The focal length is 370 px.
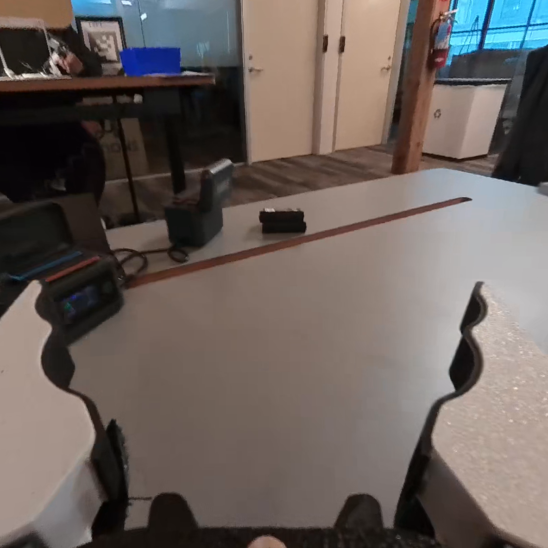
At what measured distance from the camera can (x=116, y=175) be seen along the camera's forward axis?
3632mm

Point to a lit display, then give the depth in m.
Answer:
(82,299), 0.282 m

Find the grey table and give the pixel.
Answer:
(299, 362)

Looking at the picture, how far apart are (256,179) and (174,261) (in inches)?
133.07

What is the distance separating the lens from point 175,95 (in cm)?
153.6

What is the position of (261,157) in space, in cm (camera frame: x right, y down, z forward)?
(-15.4, -130.8, 437.8)

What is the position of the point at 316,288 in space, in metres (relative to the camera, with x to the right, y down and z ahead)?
(0.040, 0.016, 0.361)

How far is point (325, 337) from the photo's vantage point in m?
0.291

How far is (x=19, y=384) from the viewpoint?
77mm

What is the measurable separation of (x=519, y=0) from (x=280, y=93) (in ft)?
10.951

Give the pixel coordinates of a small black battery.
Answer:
(282, 220)

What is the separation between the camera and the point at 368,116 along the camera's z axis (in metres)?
4.996

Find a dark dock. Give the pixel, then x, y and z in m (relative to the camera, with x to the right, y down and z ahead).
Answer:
(198,213), at (-0.086, -0.066, 0.424)

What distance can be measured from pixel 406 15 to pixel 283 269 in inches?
217.08

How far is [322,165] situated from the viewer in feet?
13.808

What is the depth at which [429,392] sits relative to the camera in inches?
9.40

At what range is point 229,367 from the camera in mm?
259
